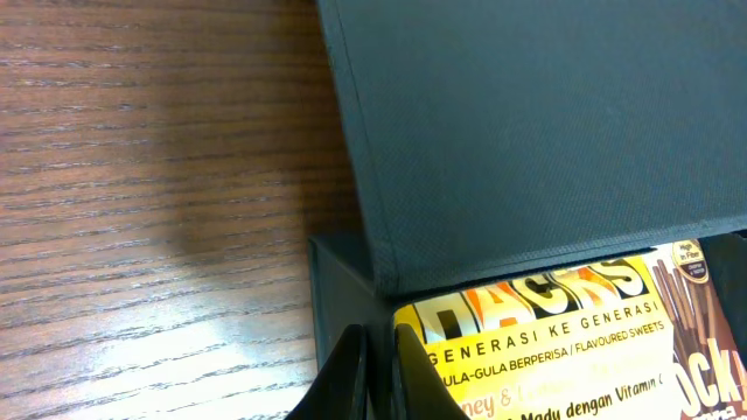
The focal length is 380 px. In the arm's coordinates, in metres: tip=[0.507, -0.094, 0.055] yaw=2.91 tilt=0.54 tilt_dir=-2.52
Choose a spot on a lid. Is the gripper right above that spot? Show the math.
Lid: pixel (545, 114)
Going straight down, the gripper lands at: (323, 291)
Error right in the image ≈ 0.043 m
Error up in the image ≈ 0.058 m
Image right, in the arm's axes = (cos(yaw), sin(yaw)) = (cos(2.91), sin(2.91)) = (-0.973, 0.230)
Image up, in the arm's axes = (-sin(yaw), cos(yaw)) = (-0.230, -0.973)
Move = error right × image right + error up × image up = 0.043 × (-0.973, 0.230) + 0.058 × (-0.230, -0.973) = (-0.055, -0.047) m
New position = tip + move = (0.507, -0.094) + (-0.055, -0.047) = (0.452, -0.141) m
Distance to move = √((-0.055)² + (-0.047)²) = 0.072 m
Lined up (within 0.02 m)? 0.072 ≥ 0.02, so no
